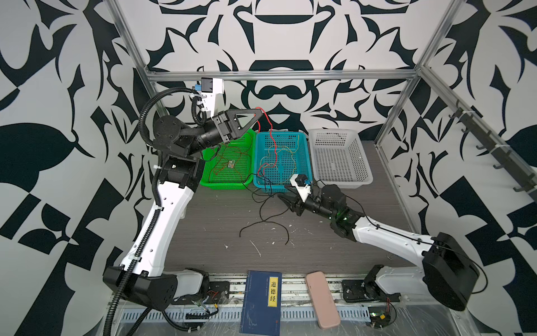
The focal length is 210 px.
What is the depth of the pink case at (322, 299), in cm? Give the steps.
Real size ≈ 7.3 cm
Edge pixels: (312, 302), (333, 296)
Apparent size = √((333 − 312)² + (302 − 296)²) = 22 px
Distance = focal length × real size / apparent size = 210 × 7.3 / 22 = 69.7 cm
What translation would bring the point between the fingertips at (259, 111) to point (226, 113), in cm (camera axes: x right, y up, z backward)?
-7.3, -1.0, 2.5
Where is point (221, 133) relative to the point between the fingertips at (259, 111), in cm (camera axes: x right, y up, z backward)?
-8.1, -5.8, 4.1
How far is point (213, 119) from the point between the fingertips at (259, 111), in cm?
11.1
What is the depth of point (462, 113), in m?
0.71
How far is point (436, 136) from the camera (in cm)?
86.2
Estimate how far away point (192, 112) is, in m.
0.46
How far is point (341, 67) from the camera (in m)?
0.96
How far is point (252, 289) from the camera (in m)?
0.76
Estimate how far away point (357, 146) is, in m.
1.11
